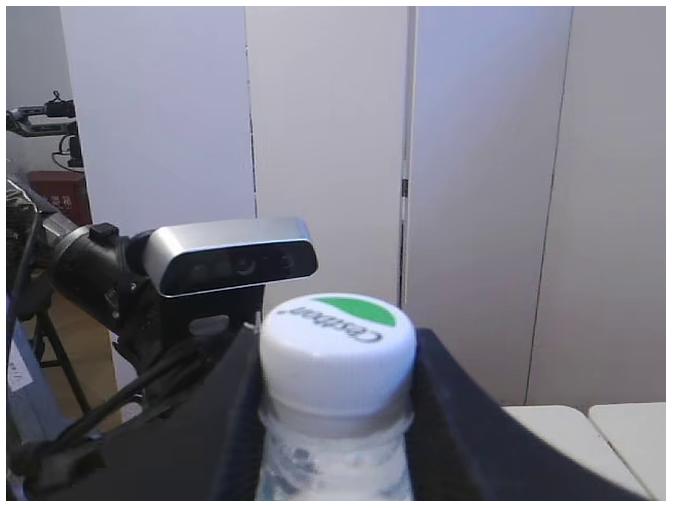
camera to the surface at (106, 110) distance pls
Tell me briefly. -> About 131 cm.
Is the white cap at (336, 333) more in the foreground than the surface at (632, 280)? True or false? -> true
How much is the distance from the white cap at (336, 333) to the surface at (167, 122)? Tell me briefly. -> Looks like 135 cm.
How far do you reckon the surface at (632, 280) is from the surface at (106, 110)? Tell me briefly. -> About 152 cm apart.
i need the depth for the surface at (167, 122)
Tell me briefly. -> Around 133 cm.
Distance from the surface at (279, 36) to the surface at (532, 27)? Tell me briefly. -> Close to 65 cm.
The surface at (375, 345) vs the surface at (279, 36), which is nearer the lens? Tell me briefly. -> I'd say the surface at (375, 345).
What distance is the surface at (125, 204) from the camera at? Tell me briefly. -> Looks like 139 cm.
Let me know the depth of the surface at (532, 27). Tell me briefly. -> Maybe 131 cm.
